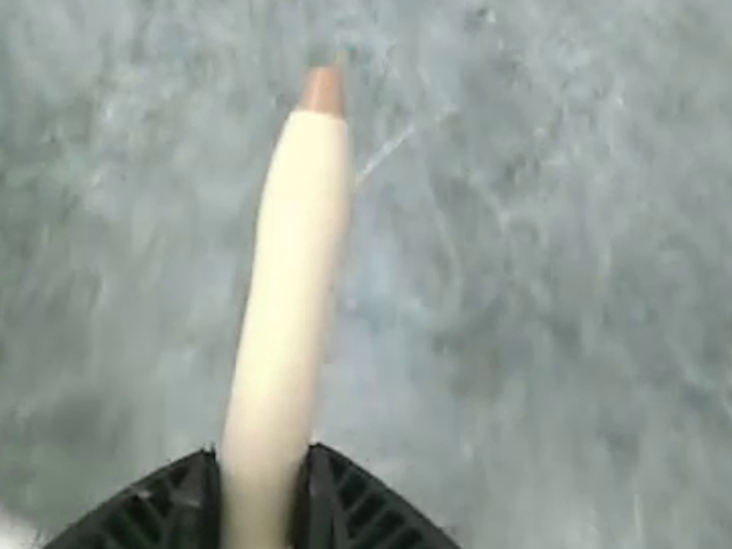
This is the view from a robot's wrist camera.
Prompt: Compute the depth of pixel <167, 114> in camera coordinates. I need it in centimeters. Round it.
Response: 18 cm

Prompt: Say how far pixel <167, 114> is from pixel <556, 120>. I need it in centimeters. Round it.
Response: 8 cm

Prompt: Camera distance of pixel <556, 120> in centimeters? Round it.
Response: 19 cm

